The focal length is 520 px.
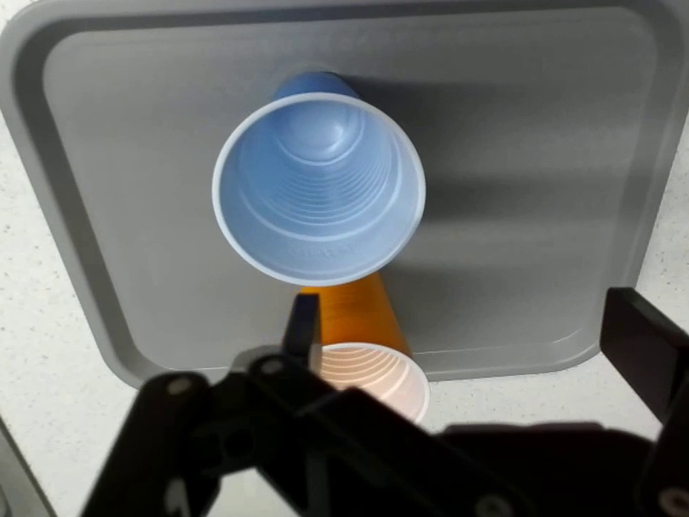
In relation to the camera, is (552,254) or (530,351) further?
(530,351)

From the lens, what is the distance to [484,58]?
31.5 centimetres

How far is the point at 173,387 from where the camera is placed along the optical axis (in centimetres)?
10.7

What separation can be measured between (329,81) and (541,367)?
0.303m

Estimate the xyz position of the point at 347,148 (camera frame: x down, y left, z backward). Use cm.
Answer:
(-7.0, -0.2, -33.5)

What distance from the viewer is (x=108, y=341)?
405 mm

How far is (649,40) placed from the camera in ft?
1.022

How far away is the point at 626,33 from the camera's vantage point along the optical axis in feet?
1.013

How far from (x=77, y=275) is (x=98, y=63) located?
0.146 meters

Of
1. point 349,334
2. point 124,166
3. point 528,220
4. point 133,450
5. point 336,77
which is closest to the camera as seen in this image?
point 133,450

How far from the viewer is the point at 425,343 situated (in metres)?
0.439

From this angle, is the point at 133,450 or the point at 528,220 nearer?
the point at 133,450

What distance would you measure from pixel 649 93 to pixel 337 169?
0.677 feet

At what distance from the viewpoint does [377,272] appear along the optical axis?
384mm

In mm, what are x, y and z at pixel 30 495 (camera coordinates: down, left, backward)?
(232, 306, -527)

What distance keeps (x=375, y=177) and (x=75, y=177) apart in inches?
7.92

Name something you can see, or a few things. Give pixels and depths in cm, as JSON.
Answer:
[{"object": "orange cup", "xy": [359, 313], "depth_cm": 31.4}, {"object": "blue cup", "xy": [320, 189], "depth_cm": 31.5}]

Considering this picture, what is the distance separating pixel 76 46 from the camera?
0.305 m
